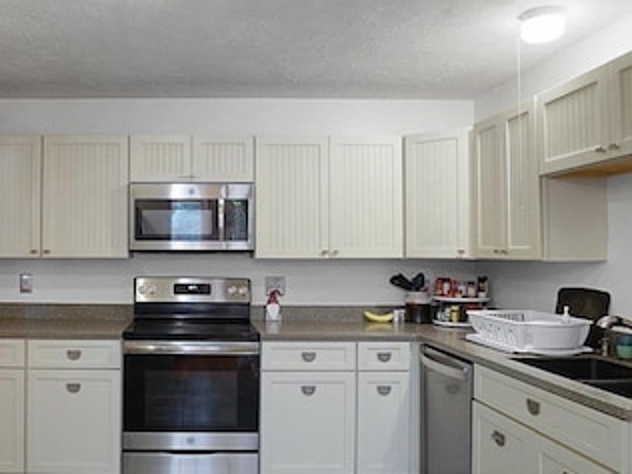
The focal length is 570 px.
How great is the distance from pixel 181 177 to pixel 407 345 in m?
1.62

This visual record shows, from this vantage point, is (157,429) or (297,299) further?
(297,299)

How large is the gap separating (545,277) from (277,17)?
2022 millimetres

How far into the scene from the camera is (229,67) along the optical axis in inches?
121

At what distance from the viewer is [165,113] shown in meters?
3.60

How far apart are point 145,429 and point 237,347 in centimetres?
66

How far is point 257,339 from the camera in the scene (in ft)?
10.2

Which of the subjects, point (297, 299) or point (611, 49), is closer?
point (611, 49)

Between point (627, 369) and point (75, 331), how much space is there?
258 centimetres

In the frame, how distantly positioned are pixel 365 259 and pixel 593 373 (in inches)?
55.7

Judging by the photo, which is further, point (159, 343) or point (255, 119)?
point (255, 119)

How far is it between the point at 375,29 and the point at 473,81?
111 centimetres

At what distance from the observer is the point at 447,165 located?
3622mm

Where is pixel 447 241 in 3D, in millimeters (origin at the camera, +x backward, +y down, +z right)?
(-3606, 31, 730)

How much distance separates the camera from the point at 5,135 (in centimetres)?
332

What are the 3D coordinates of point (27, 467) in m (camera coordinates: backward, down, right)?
(-2.82, 1.25, -1.57)

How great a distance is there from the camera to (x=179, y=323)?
3454 mm

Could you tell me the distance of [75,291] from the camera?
3.47m

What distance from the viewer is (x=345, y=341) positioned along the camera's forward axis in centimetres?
320

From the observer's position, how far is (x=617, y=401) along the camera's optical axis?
1.92 m

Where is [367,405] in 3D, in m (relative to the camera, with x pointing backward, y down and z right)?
(-3.22, 0.92, 0.25)
